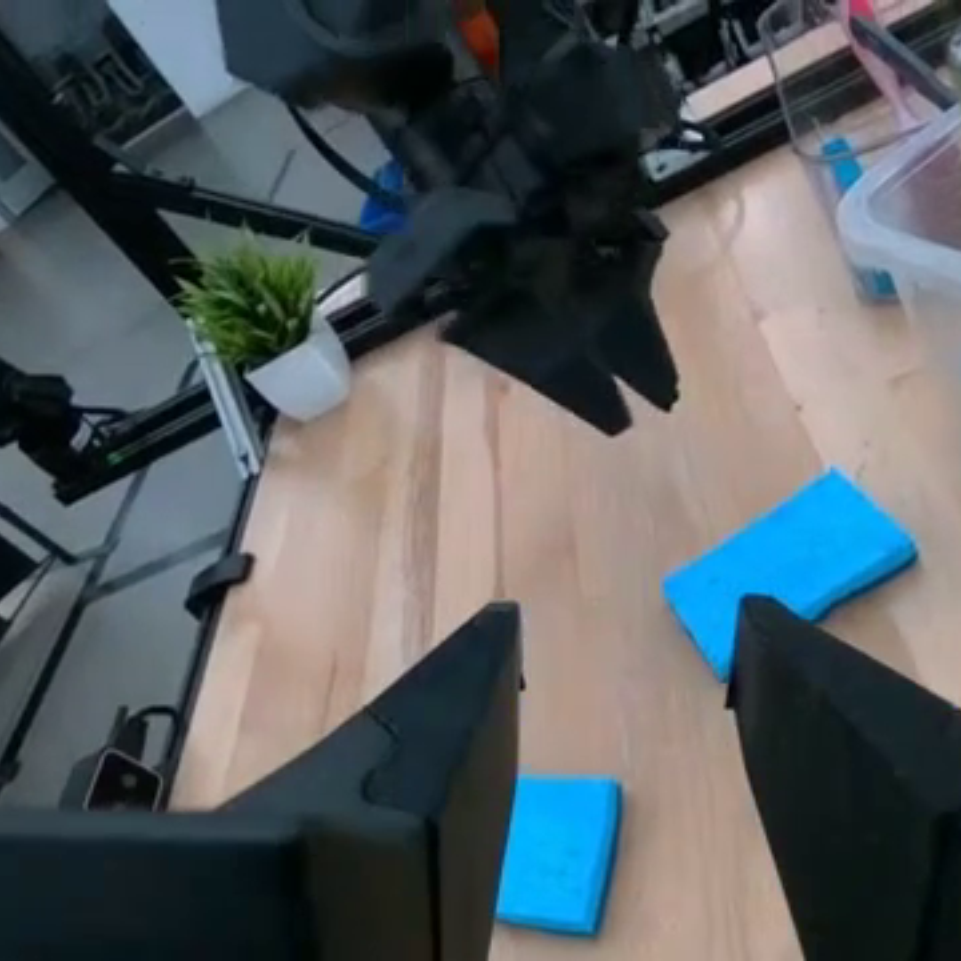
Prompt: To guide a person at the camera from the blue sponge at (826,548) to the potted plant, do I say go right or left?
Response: Left.

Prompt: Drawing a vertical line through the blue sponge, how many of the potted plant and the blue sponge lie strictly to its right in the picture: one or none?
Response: None.

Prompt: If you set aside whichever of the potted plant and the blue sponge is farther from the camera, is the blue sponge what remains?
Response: Yes.

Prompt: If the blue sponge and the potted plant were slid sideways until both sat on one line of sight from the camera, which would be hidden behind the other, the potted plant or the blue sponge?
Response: The potted plant.

